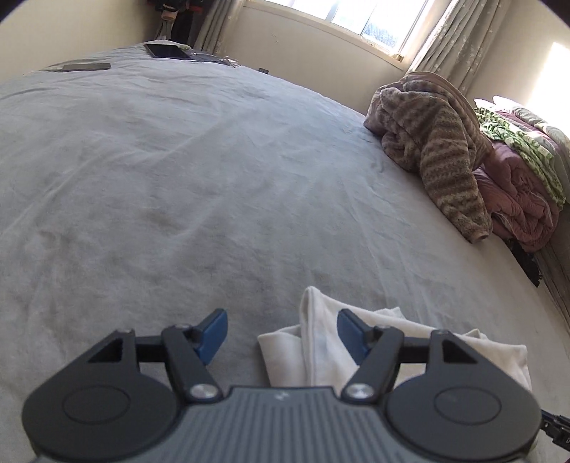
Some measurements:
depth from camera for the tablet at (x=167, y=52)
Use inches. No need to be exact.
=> 32 inches, roughly.
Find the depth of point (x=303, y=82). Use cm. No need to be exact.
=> Maybe 190 centimeters.
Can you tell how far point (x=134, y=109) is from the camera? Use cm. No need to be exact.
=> The depth is 35 centimeters.
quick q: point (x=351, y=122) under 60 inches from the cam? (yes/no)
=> yes
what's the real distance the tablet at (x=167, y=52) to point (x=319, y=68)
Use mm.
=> I'd say 1444 millimeters.
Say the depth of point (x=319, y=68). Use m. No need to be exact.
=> It's 1.81 meters away.
